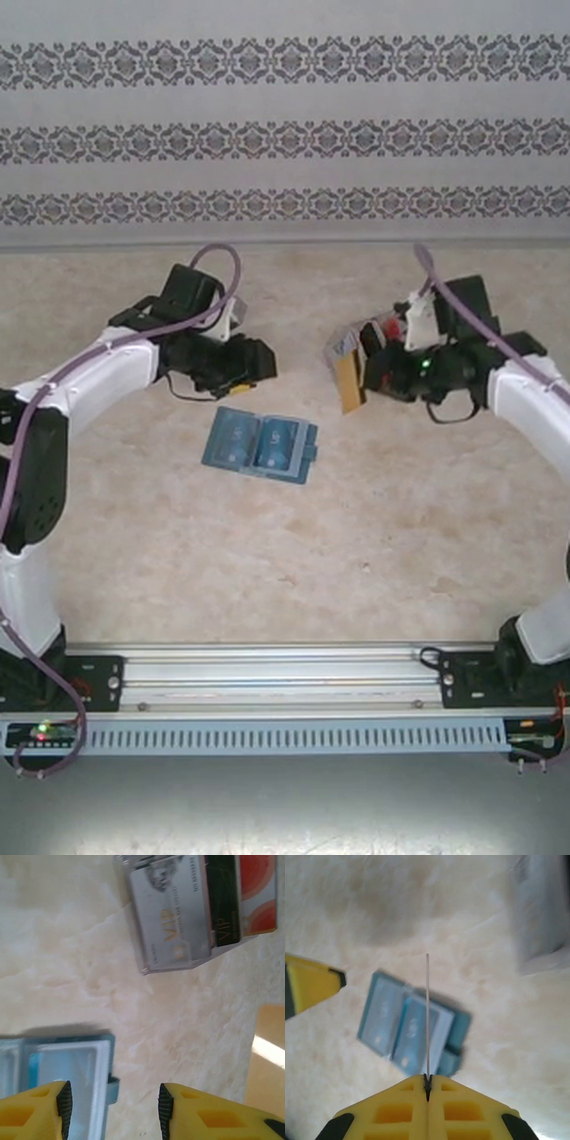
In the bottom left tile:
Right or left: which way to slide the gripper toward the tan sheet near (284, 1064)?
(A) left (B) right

(B)

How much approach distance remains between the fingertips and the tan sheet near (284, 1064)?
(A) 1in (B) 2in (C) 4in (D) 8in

(B)

